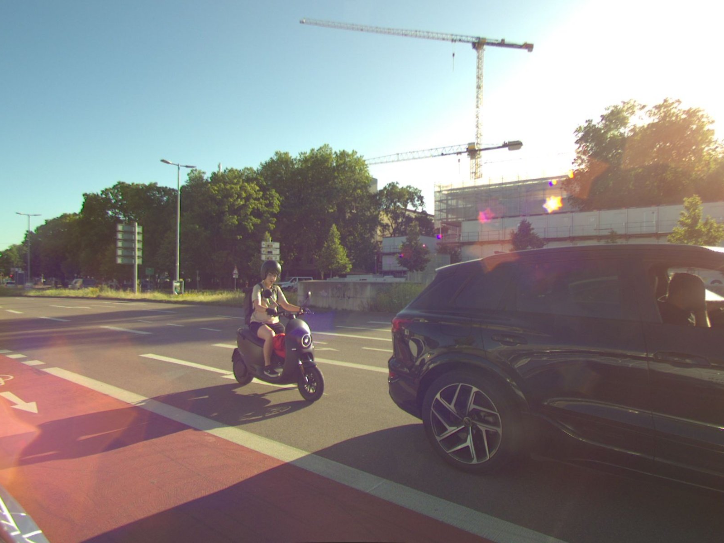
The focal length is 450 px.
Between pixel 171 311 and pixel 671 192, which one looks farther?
pixel 671 192

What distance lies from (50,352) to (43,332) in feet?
14.0

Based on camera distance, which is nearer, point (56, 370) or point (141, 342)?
point (56, 370)

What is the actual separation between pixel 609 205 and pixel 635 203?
135 inches

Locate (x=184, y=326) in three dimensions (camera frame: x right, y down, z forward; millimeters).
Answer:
(-5547, 1658, 13974)

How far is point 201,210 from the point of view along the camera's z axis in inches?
2456

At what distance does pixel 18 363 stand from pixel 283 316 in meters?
5.88

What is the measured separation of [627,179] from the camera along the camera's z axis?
4990 cm

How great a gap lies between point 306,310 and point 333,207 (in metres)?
74.9

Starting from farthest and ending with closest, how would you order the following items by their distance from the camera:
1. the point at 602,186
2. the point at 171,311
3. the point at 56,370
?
the point at 602,186, the point at 171,311, the point at 56,370

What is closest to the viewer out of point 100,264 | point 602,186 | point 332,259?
point 332,259

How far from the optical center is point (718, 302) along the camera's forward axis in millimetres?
3348

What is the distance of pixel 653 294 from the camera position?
2.86 meters

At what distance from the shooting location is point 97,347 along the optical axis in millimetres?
9724

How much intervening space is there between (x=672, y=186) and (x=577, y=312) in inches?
2462

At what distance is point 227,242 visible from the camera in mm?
62635

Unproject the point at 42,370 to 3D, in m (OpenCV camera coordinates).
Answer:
(-5.27, 1.58, 7.33)

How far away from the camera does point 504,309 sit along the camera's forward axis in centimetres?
335

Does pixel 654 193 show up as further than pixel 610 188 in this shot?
No

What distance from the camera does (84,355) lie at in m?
8.68

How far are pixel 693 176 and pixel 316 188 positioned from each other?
5299 cm

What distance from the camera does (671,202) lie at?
4826 cm

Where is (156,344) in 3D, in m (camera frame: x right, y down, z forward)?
(-4.72, 1.61, 10.25)
